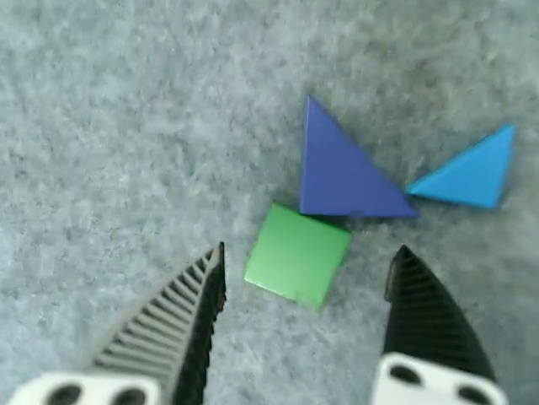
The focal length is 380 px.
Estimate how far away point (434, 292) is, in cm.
10.2
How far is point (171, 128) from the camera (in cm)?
16.3
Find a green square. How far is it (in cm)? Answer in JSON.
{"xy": [297, 254], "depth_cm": 15.7}
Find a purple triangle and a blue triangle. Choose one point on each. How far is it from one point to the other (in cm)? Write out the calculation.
Purple triangle: pixel (341, 173), depth ≈ 15.3 cm
Blue triangle: pixel (472, 173), depth ≈ 14.9 cm
Difference across the image ≈ 5.0 cm
Depth difference = 15.3 − 14.9 = 0.4 cm
Total distance = √(difference across the image² + depth difference²) = √(5.0² + 0.4²) = 5.0 cm
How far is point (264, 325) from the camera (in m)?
0.171
